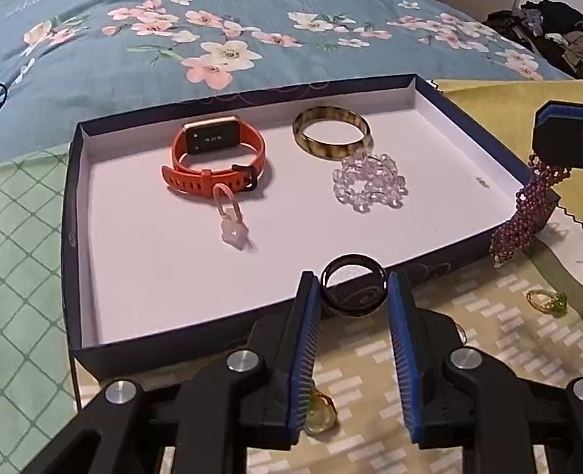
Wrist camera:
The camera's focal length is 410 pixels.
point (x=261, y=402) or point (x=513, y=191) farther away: point (x=513, y=191)
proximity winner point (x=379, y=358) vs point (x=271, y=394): point (x=271, y=394)
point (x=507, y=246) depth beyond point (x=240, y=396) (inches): 2.9
